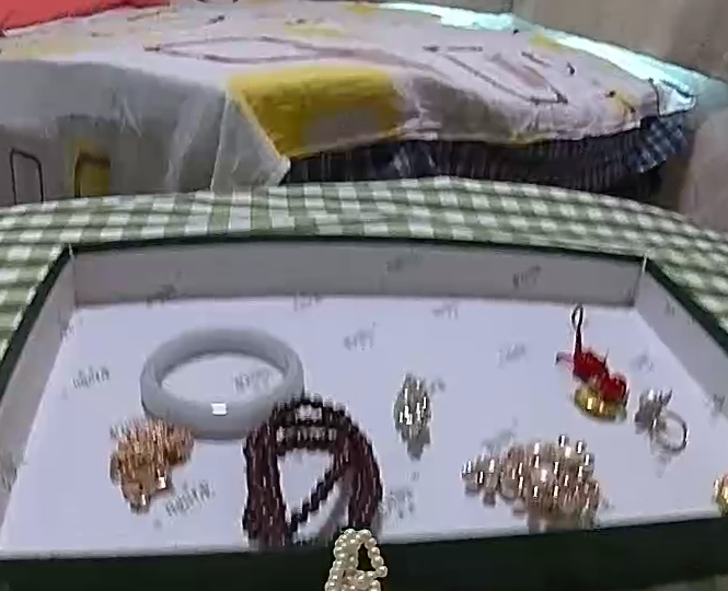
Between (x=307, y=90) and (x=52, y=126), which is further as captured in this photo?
(x=52, y=126)

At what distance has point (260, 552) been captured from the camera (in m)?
0.160

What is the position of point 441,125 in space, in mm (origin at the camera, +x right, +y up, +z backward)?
(93, 216, -820)

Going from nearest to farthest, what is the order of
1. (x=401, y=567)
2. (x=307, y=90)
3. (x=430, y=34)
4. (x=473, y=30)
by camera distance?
1. (x=401, y=567)
2. (x=307, y=90)
3. (x=430, y=34)
4. (x=473, y=30)

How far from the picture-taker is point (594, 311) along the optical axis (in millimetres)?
381

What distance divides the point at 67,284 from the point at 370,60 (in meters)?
0.608

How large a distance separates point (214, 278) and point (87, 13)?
1964 mm

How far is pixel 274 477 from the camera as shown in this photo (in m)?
0.224

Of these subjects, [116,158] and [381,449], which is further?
[116,158]

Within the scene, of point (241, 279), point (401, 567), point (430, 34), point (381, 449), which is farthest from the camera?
point (430, 34)

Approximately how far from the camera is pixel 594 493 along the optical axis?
23.5cm

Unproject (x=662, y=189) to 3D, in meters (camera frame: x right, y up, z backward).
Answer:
(0.811, 0.332, -1.732)

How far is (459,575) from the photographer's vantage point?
178mm

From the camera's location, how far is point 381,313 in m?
0.348

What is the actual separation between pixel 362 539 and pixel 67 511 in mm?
120

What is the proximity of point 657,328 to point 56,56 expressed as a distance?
2.488 ft

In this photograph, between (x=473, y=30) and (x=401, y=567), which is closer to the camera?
(x=401, y=567)

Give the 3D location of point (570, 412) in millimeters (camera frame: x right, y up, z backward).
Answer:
(93, -50, -288)

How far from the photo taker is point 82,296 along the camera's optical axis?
33.5 centimetres

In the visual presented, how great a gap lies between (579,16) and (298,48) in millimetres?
1136

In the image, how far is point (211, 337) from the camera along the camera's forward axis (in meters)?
0.302

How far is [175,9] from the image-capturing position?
1.918 metres

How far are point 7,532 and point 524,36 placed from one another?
175.5 centimetres
